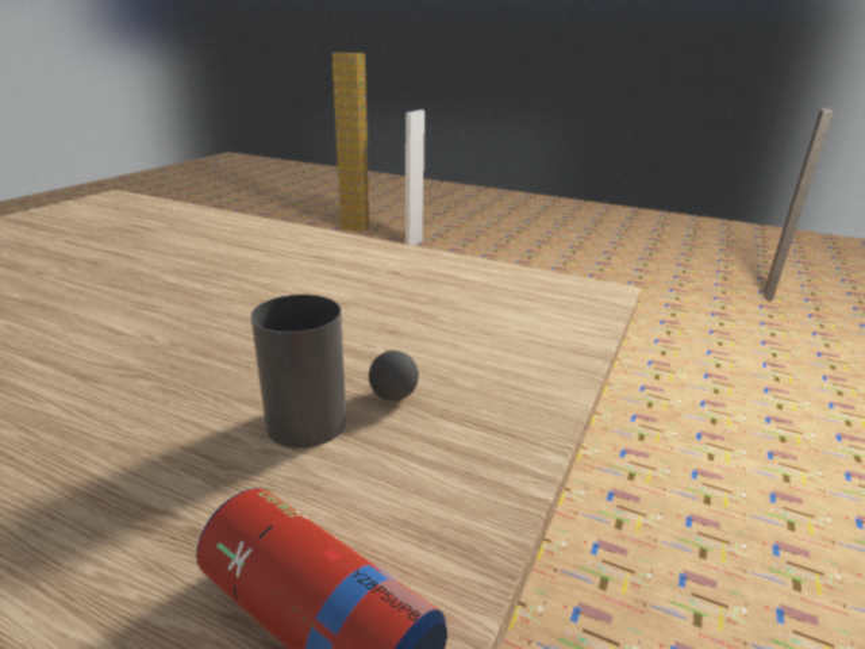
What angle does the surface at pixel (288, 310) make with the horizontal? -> approx. 90 degrees
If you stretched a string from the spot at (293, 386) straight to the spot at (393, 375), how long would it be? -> approx. 0.09 metres
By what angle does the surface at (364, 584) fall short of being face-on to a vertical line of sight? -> approx. 9 degrees
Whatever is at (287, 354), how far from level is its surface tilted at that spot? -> approx. 90 degrees
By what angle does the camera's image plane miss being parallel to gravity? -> approx. 27 degrees
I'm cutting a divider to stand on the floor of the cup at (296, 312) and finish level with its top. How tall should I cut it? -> approx. 0.10 metres
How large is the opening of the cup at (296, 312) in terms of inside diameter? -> approx. 0.06 metres
